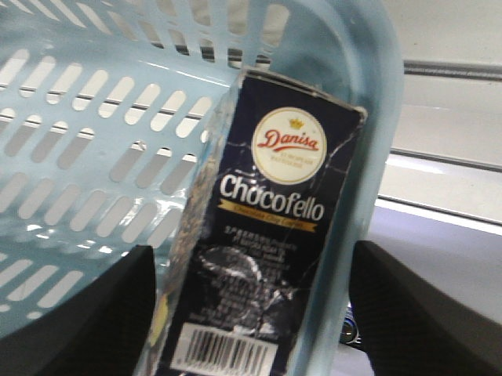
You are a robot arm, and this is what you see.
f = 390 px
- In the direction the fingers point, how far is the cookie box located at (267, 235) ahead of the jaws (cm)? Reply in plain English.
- Ignoring sideways offset, the cookie box located at (267, 235) is ahead of the fingertips along the gripper's axis by 0.5 cm.
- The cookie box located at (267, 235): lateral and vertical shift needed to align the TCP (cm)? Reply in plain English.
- The in-plane displacement between the gripper axis and the cookie box located at (267, 235) amounts to 0.5 cm to the right and 1.1 cm up.
